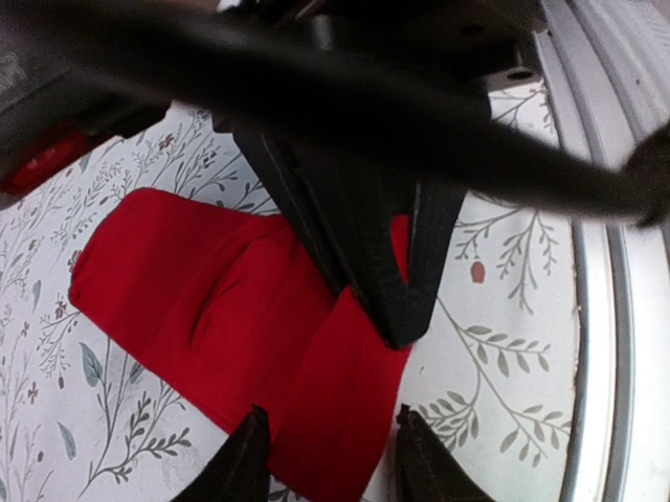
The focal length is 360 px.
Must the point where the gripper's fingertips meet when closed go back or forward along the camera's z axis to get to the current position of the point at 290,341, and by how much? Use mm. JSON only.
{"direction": "forward", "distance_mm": 27}

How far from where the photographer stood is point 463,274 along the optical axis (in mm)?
122

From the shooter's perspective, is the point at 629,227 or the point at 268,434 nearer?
the point at 268,434

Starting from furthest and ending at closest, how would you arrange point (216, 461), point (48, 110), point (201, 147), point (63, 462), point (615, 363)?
point (201, 147) → point (63, 462) → point (615, 363) → point (216, 461) → point (48, 110)

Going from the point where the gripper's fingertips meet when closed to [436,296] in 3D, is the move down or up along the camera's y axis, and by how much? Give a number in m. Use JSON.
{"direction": "up", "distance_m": 0.037}

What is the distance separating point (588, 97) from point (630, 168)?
0.050m

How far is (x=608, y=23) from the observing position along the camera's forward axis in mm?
165

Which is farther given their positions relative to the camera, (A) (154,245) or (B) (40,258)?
(B) (40,258)

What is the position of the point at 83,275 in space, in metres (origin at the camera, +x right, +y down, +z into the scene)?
(-0.145, 0.017, 0.174)

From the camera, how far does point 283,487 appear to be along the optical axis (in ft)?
0.335

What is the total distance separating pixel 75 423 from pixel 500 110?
10.60 inches

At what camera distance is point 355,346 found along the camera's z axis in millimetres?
95

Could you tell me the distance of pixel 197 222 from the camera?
0.543 ft

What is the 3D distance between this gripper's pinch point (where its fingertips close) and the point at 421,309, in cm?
4.3

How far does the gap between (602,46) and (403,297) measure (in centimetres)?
21.6

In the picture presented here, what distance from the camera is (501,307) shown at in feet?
0.366

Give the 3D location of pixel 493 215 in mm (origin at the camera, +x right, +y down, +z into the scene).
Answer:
(63, -12, 129)

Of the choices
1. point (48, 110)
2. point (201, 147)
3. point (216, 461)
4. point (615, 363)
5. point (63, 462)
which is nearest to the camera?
point (48, 110)

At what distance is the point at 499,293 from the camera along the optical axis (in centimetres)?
11.4

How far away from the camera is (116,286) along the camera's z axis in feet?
0.535

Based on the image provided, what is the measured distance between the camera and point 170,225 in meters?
0.171

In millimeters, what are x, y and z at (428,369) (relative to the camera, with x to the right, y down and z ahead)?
(32, 41, 110)

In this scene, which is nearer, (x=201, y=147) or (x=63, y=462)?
(x=63, y=462)

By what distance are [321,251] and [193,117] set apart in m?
0.187

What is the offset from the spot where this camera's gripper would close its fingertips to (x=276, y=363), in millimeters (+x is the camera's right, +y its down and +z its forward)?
(-19, -11, 25)

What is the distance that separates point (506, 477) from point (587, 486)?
29mm

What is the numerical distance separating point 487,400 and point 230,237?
117 millimetres
